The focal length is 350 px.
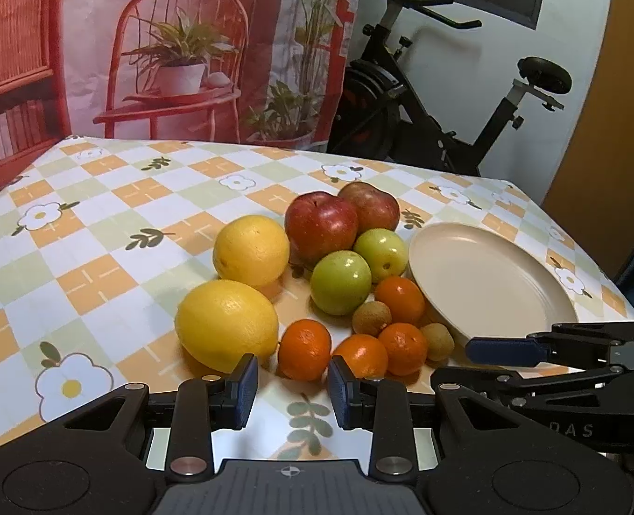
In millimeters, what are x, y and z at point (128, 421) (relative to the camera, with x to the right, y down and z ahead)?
(-46, 40, 69)

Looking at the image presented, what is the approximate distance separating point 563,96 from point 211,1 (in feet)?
4.291

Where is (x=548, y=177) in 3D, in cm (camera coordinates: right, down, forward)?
(99.9, -35.6, 123.7)

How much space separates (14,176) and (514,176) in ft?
5.694

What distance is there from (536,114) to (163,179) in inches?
56.95

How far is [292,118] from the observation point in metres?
1.212

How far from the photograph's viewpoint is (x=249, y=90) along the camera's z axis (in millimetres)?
994

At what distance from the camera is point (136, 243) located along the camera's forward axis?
29.0cm

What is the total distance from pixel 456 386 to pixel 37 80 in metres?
0.836

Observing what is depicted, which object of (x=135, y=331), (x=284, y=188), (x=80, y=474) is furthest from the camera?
(x=284, y=188)

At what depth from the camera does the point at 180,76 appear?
77.9cm

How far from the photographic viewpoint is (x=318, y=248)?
27.7 centimetres

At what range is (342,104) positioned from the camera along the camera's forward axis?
1423mm

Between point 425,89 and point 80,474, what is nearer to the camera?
point 80,474

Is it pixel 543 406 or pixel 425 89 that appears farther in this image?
pixel 425 89

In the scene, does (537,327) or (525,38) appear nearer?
(537,327)

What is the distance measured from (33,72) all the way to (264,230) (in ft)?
2.247

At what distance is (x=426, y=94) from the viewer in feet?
4.739

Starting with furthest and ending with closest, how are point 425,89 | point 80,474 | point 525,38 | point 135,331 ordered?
1. point 425,89
2. point 525,38
3. point 135,331
4. point 80,474

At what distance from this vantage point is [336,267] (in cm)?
25.1

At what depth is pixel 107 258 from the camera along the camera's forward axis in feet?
0.874

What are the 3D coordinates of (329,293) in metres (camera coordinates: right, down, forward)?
(0.009, 0.026, 0.252)

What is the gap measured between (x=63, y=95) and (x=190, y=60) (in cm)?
35.0
